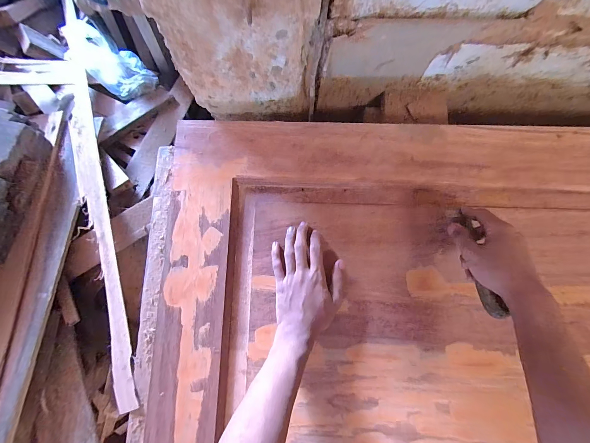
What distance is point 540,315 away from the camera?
0.917 feet

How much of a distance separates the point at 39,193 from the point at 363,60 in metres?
0.736

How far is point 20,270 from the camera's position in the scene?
1.837ft

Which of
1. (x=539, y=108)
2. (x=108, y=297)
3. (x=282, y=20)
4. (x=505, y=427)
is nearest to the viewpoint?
(x=282, y=20)

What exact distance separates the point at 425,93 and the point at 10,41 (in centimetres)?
117.4

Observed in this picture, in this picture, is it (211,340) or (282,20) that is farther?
(211,340)

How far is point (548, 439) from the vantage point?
0.261m

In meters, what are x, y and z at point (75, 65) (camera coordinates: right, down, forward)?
(-0.564, -0.400, 0.699)

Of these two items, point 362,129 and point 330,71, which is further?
point 330,71

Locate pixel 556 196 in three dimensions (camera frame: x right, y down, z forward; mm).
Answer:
(419, -40, 437)

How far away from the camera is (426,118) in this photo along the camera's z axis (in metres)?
0.562

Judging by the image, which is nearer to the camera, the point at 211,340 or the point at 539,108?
the point at 211,340

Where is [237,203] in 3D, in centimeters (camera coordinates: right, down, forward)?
(-9.5, -3.0, 45.1)

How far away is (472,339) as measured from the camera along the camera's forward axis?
0.405 metres

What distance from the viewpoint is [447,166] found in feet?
1.461

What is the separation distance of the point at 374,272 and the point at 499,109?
52.1cm

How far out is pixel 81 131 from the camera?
671 millimetres

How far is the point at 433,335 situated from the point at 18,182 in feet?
2.783

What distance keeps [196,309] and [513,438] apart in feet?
1.616

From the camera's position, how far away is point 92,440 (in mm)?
520

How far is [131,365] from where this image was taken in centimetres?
47.2

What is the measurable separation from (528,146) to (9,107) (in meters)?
1.115

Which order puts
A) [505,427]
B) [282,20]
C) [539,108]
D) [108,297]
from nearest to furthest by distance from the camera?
1. [282,20]
2. [505,427]
3. [108,297]
4. [539,108]
